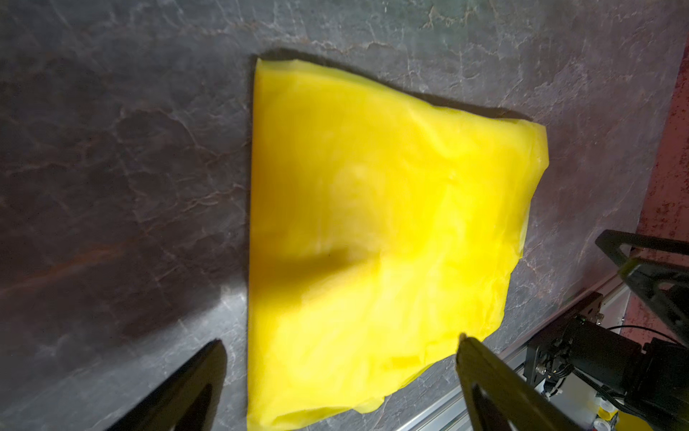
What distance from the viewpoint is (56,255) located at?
3.41 inches

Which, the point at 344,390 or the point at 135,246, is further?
the point at 344,390

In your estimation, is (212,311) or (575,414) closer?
(212,311)

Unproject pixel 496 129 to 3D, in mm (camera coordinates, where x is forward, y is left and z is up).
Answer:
(163, -104, 53)

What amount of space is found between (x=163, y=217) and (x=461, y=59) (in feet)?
0.63

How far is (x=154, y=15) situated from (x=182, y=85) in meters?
0.02

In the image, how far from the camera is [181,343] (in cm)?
11.2

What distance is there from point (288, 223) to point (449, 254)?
0.12 metres

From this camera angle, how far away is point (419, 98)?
0.15 m

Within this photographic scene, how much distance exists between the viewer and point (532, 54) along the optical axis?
194 millimetres

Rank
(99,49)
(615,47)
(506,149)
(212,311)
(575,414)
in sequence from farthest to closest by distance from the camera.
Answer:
(575,414), (615,47), (506,149), (212,311), (99,49)

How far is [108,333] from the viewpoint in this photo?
3.87 inches

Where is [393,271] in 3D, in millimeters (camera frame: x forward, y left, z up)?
(147, -31, -33)

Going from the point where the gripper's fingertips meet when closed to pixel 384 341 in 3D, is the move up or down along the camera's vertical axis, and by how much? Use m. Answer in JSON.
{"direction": "down", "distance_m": 0.027}

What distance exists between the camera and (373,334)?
0.495 ft

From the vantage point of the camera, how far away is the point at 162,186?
0.319 feet

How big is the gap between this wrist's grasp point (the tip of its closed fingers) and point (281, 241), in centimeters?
5.3

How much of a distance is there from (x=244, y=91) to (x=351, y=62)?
56mm

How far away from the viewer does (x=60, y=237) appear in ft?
0.28

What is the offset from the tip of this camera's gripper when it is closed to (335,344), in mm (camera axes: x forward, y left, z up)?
(43, 4, -20)

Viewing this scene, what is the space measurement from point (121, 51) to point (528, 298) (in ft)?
1.26

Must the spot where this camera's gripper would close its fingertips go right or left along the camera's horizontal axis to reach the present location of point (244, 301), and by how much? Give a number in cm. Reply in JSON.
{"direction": "left", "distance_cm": 5.0}

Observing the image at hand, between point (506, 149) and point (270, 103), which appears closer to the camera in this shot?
point (270, 103)

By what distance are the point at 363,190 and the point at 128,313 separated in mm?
115

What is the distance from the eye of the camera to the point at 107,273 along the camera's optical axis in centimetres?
9.4

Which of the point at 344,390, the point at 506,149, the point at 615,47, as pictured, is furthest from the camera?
the point at 615,47

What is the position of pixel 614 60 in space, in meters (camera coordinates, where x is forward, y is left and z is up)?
(0.263, -0.298, 0.157)
